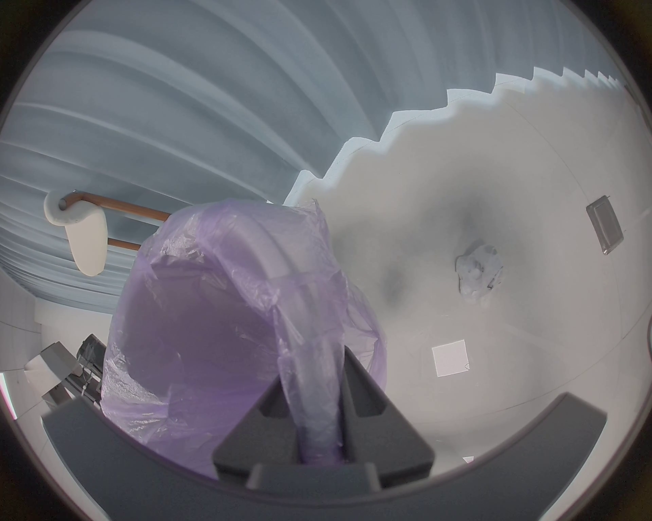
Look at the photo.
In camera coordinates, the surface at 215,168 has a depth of 41.4 cm.
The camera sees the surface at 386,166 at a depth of 43.9 cm.
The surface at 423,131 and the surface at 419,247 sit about 33.1 cm from each other.
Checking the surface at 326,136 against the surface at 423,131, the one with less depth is the surface at 423,131.
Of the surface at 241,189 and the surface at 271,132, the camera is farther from the surface at 241,189.
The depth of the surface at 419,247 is 37.2 cm.
